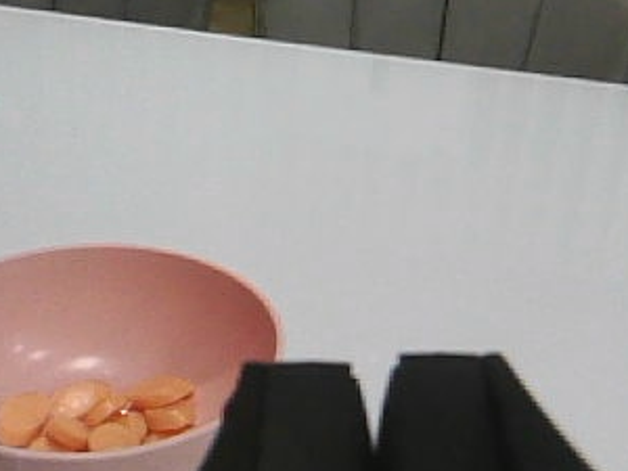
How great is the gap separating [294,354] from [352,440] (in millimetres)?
376

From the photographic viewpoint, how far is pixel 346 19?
4.237 ft

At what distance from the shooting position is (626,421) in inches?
17.93

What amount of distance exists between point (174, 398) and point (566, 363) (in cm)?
19.2

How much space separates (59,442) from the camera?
15.32 inches

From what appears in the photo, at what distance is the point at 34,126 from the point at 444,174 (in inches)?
10.83

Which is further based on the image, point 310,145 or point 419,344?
point 310,145

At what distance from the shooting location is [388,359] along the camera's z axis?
0.48 m

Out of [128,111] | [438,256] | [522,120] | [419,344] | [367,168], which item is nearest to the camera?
[419,344]

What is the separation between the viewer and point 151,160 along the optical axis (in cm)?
65.9

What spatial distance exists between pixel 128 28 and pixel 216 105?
0.655ft

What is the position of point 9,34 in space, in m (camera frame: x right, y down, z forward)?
(-0.254, -0.168, 0.861)

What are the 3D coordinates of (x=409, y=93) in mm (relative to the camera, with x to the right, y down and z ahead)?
(77, -115, 824)

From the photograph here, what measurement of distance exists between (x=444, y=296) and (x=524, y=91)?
372 mm

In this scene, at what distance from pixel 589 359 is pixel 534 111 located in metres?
0.35

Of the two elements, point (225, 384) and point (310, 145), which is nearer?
point (225, 384)

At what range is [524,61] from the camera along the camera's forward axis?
1.27 m

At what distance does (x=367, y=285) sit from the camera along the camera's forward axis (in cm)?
53.9

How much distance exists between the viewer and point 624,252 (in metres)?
0.60

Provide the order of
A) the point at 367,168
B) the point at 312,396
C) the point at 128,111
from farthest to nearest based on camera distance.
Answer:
the point at 128,111
the point at 367,168
the point at 312,396

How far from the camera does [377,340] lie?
495mm

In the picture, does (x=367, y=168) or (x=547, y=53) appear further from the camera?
(x=547, y=53)

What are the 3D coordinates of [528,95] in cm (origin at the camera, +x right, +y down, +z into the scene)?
(17.9, -11.7, 84.8)
